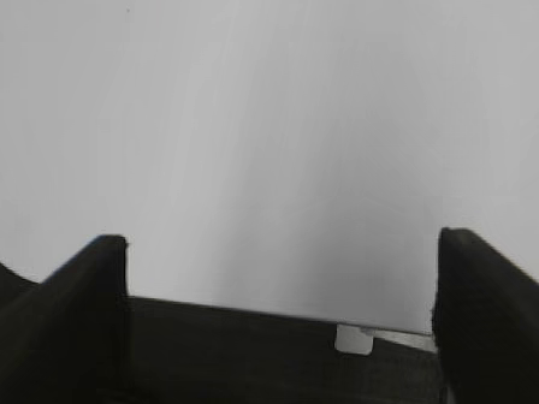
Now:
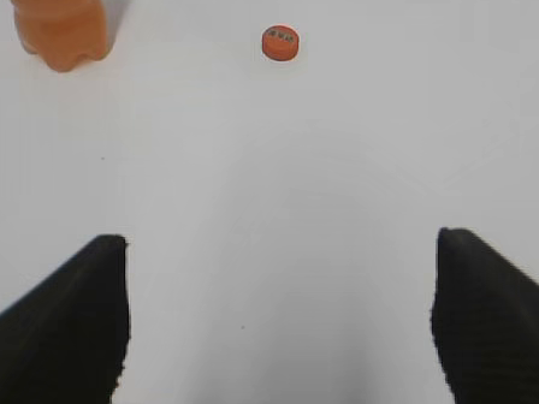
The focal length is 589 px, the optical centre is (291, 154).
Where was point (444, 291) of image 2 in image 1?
on the gripper
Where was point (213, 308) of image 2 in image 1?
[244, 198]
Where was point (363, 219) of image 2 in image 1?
[419, 103]
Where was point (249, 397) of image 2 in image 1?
[279, 294]
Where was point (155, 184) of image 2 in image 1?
[183, 53]
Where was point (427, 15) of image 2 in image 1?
out of view
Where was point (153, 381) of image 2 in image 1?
[179, 272]
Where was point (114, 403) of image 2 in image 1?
[140, 291]
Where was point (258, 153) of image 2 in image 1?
[301, 17]
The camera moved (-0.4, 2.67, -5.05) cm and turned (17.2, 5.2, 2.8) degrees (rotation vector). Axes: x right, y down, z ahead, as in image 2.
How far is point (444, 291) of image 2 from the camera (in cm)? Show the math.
Match in image 1: it moves with the camera, so can't triangulate
Estimated depth: about 11.3 cm
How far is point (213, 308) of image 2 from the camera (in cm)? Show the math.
Match in image 1: (244, 198)
Lens distortion: small
Corrected for the turn = (244, 198) rotated by (-17.2, -5.2, -2.8) degrees = (191, 391)
Shift in y = 391 - 308 = 83 px
Pixels from centre = 391 - 154 = 237 px
Depth = (focal length * move down - pixels from centre * move ahead) / shift = (589 * 2.67 - 237 * (-5.05)) / 83 = (1572.63 - (-1196.85)) / 83 = 2769.48 / 83 = 33.4 cm
